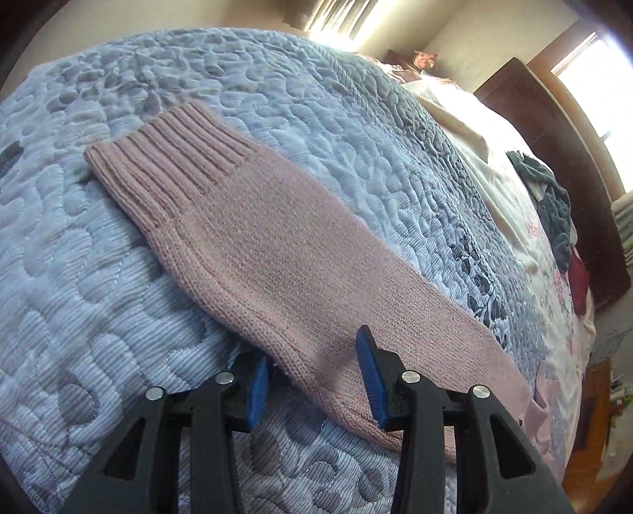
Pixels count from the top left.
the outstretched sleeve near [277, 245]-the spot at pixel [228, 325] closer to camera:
the spot at pixel [228, 325]
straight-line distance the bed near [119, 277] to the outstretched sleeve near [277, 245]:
0.08 m
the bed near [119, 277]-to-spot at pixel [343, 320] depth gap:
0.05 m
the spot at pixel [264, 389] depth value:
0.08 m
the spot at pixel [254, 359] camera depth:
0.09 m
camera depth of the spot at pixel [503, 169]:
0.55 m
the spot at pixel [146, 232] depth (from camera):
0.09 m
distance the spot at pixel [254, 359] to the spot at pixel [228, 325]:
0.02 m
